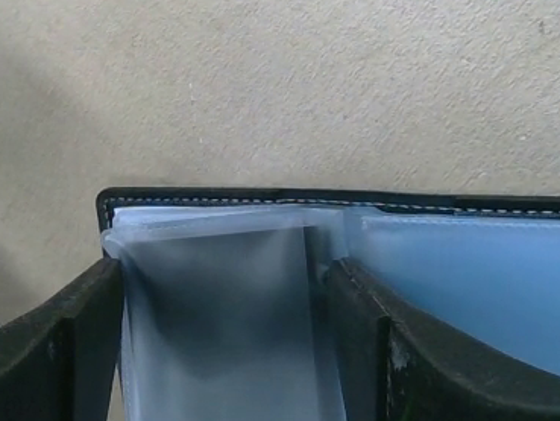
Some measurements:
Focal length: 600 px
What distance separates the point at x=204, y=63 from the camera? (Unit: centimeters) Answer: 16
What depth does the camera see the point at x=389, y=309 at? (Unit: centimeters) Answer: 11
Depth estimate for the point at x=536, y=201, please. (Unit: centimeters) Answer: 13
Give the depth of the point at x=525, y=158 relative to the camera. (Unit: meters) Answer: 0.13
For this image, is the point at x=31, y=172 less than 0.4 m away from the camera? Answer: Yes
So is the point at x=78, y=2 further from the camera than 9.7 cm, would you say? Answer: Yes
